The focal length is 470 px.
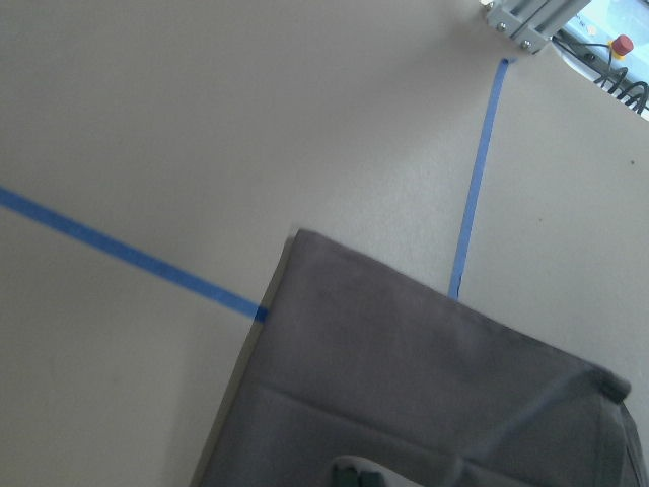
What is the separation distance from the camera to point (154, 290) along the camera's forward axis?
0.290 metres

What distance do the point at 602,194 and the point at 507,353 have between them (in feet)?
0.744

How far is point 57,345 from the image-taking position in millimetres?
262

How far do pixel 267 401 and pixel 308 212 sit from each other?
0.135 m

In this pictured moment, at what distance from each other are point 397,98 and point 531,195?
15.7cm

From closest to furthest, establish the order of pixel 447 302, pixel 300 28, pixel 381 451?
pixel 381 451, pixel 447 302, pixel 300 28

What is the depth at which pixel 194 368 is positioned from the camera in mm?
285

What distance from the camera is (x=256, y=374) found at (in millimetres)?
295

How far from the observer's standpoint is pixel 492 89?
0.470 m

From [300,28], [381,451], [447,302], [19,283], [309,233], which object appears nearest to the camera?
[19,283]

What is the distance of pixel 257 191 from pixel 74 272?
12.8 centimetres

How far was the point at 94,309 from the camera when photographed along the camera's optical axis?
27.5 cm

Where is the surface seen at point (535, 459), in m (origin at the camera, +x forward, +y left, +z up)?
(0.352, -0.158, -0.159)

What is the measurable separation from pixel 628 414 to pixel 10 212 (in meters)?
0.485

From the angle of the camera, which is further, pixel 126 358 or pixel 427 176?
pixel 427 176

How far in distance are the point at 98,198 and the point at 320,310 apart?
0.161 meters

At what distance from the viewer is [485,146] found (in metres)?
0.441

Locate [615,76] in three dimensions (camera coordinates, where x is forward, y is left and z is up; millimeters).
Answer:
(700, -432, 253)

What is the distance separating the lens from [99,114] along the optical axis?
31.3 centimetres

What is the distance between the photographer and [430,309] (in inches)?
14.19

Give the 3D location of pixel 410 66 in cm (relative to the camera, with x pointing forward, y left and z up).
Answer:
(43.7, -7.9, 16.6)

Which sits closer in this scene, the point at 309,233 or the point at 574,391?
the point at 309,233

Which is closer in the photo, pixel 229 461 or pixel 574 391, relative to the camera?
pixel 229 461
